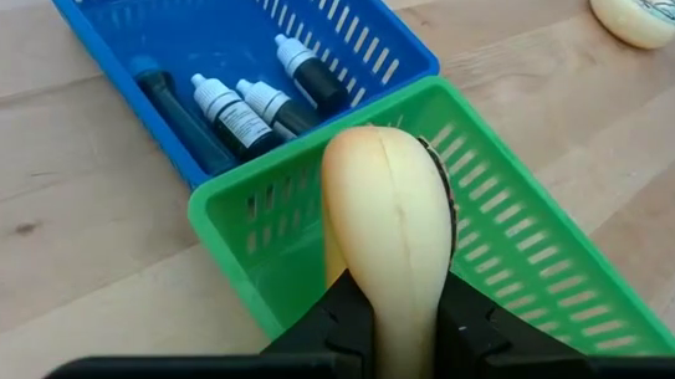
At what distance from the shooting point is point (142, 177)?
0.17m

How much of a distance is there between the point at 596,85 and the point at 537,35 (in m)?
0.06

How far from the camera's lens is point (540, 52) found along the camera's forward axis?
299 mm

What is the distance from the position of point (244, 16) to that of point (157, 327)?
16.6 centimetres

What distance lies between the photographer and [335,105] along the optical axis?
200mm

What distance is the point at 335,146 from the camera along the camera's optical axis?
0.324 feet

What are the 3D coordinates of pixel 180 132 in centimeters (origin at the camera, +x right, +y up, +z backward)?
(-6.4, 2.3, -16.8)

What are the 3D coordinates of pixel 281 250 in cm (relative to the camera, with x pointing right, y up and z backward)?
(-2.3, -2.6, -17.0)

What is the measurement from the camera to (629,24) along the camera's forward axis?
0.33m

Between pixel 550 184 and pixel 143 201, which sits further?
pixel 550 184

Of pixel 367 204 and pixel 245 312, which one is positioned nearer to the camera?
pixel 367 204

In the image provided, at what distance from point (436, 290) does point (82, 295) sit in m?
0.13

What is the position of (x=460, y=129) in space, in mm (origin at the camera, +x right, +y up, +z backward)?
(47, 23, -153)

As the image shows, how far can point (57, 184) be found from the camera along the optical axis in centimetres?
16.1

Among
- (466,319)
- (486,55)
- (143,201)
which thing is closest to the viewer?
(466,319)

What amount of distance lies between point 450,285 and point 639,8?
366 mm

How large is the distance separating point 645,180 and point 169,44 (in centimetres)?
30.6

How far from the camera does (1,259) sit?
14.4cm

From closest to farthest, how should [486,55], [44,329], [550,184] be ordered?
[44,329] → [550,184] → [486,55]

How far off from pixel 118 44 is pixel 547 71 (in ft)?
0.90

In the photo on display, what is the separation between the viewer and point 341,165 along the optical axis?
9.2 centimetres

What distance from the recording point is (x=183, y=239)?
0.537 ft

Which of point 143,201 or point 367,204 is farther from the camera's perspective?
point 143,201
